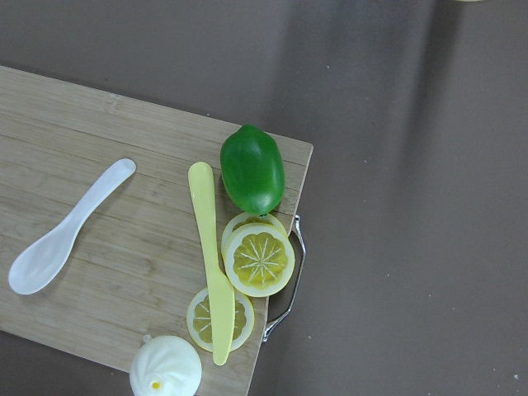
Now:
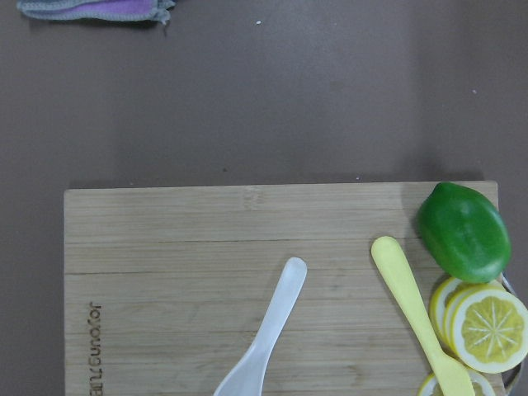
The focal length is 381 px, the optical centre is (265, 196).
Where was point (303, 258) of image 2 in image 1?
[136, 162]
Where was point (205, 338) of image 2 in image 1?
[45, 203]
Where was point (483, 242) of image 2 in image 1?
[250, 175]
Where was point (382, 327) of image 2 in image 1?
[181, 237]
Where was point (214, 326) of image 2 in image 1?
[54, 196]
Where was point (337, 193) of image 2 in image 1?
[179, 118]
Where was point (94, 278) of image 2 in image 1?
out of view
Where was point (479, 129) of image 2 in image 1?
[322, 100]
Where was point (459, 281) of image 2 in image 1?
[249, 215]
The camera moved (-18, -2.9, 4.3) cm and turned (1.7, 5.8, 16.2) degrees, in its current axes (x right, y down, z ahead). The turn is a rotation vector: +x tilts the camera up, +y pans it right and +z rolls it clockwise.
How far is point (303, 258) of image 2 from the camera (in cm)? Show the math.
Same point in image 1: (136, 162)
Lens distortion: small
Without the rotation = (136, 162) rotated by (-1.7, -5.8, -16.2) degrees = (89, 216)
Parallax in x = 89 - 303 = -214 px
Pixels from centre = 89 - 265 = -176 px
Depth = (focal length * move right - pixels from centre * move ahead) / parallax = (381 * (-18) - (-176) * 4.3) / (-214) = (-6858 - (-756.8)) / (-214) = -6101.2 / (-214) = 28.5 cm
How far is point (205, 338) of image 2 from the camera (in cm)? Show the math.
Same point in image 1: (45, 203)
Lens distortion: small
Without the rotation = (45, 203) rotated by (-1.7, -5.8, -16.2) degrees = (3, 286)
Parallax in x = 3 - 205 = -202 px
Pixels from centre = 3 - 265 = -262 px
Depth = (focal length * move right - pixels from centre * move ahead) / parallax = (381 * (-18) - (-262) * 4.3) / (-202) = (-6858 - (-1126.6)) / (-202) = -5731.4 / (-202) = 28.4 cm
